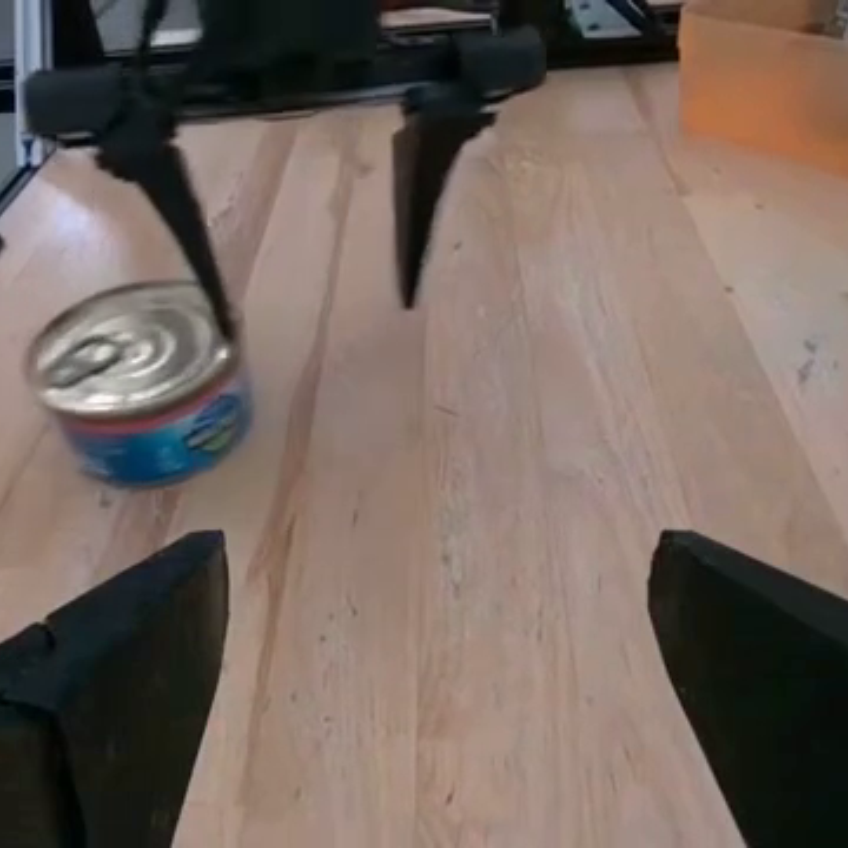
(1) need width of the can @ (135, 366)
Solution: Around 6.8 cm, I'd say.
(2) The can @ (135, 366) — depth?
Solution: Roughly 28.8 cm.
